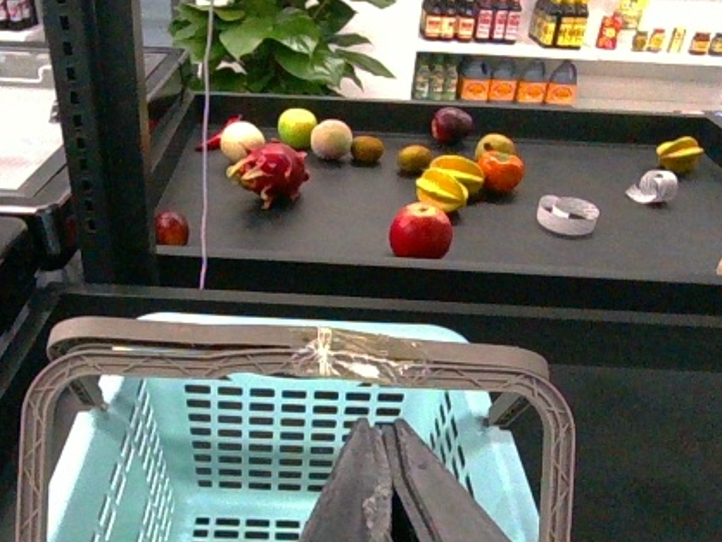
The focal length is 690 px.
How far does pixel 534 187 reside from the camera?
1.422 metres

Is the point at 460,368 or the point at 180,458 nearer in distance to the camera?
the point at 460,368

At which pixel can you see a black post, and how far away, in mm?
(107,76), 736 mm

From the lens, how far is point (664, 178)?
137.9 centimetres

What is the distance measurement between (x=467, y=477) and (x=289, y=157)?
0.820m

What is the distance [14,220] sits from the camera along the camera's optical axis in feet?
2.560

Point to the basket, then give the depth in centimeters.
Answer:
(251, 441), 61.1 centimeters

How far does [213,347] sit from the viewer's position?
0.348 metres

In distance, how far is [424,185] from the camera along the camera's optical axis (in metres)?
1.277

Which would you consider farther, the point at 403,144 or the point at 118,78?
the point at 403,144

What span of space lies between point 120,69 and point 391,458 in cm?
74.2

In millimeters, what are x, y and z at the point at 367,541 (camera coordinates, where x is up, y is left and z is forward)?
(-28, -1, 71)

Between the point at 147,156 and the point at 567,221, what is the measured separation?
75.5 centimetres

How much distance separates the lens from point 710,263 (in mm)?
1195

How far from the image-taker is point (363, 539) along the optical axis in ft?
0.234

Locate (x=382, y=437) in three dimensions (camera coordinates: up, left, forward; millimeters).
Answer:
(-22, -3, 92)

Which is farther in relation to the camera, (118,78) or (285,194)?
(285,194)

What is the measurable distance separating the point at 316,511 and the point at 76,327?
0.306 meters

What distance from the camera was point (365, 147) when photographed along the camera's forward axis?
4.723 ft
